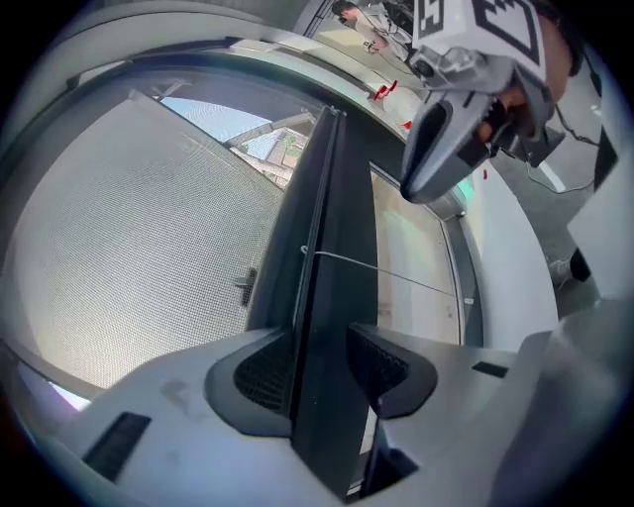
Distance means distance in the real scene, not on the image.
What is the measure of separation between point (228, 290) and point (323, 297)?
39.5cm

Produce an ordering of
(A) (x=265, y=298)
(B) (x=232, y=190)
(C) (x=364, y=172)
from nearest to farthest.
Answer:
1. (A) (x=265, y=298)
2. (C) (x=364, y=172)
3. (B) (x=232, y=190)

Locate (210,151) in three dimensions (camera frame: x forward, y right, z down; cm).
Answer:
(39.5, -38.1, -35.2)

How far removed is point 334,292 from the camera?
11.9 centimetres

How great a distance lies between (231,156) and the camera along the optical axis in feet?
1.418

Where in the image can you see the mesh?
[140, 258]

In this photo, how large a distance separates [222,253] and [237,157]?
0.344m

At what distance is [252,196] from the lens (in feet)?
1.685

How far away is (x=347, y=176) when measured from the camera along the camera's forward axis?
16.5cm

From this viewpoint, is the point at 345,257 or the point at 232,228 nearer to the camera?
the point at 345,257

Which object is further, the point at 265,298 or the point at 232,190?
the point at 232,190

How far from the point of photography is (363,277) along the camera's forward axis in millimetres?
138

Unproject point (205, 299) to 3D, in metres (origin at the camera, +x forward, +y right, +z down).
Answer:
(0.337, -0.308, 0.129)

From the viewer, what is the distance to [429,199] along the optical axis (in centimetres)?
11.6

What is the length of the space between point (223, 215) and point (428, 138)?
1.700 ft

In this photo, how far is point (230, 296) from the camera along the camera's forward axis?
39.1 centimetres

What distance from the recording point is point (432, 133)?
0.312 feet

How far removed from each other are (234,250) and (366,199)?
420mm
